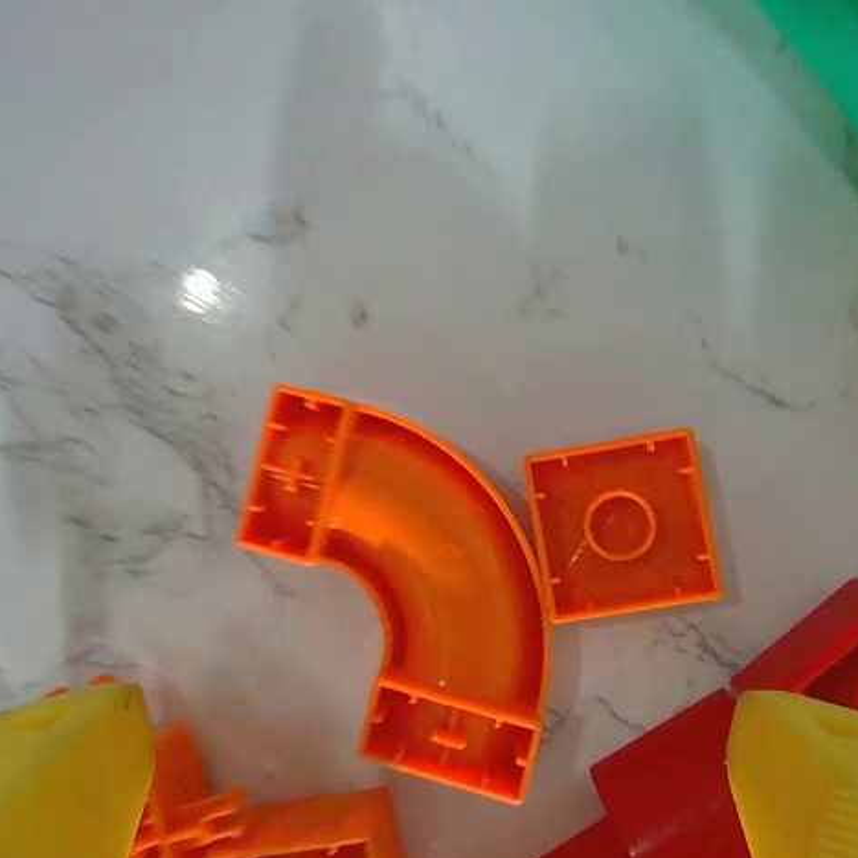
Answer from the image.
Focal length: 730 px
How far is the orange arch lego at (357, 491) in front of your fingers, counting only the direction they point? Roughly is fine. 52 millimetres
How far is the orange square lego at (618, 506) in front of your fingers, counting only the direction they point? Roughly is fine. 50 millimetres
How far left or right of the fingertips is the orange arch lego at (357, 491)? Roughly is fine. Left 16 millimetres
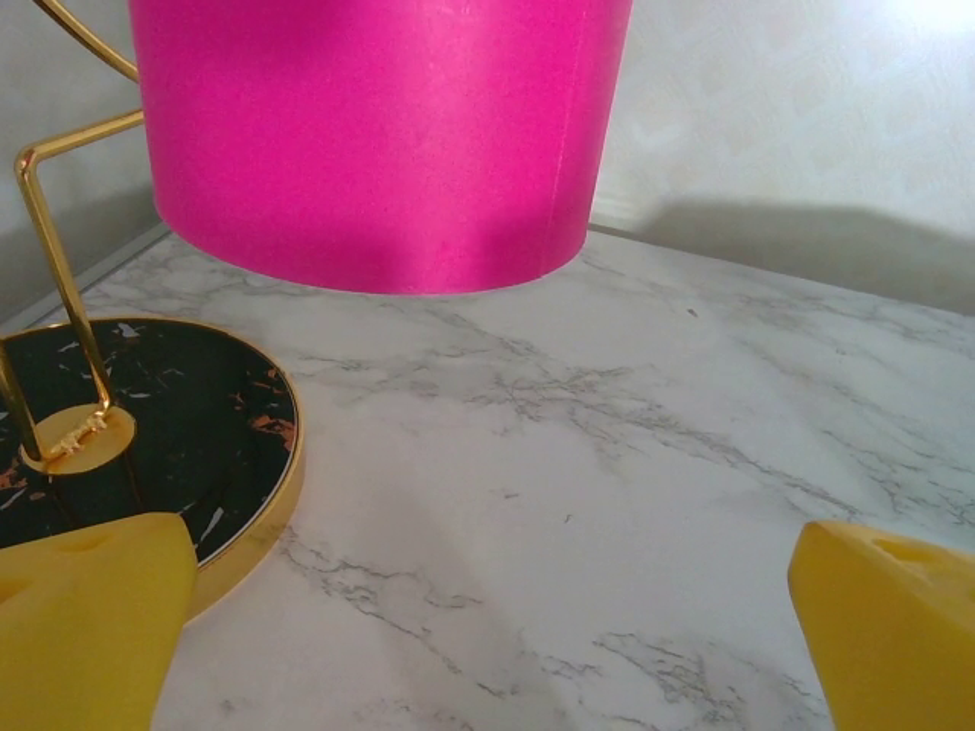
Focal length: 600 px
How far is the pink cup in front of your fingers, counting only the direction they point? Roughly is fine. 15 millimetres
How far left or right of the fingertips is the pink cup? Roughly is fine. Left 18 millimetres
